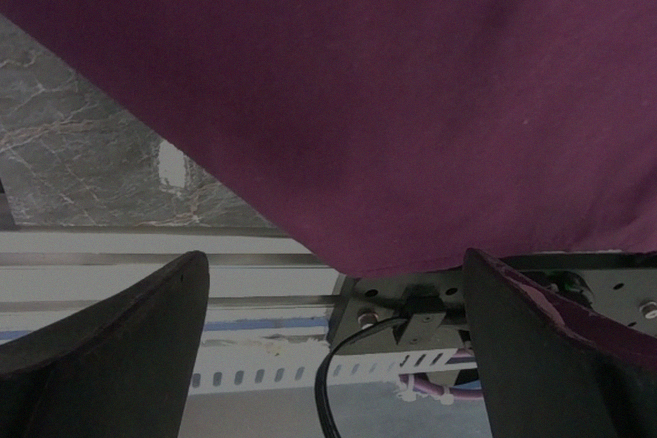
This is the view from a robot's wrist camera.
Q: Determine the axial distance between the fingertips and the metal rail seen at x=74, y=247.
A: About 2.2 cm.
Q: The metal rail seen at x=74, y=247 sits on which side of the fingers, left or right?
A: Left.
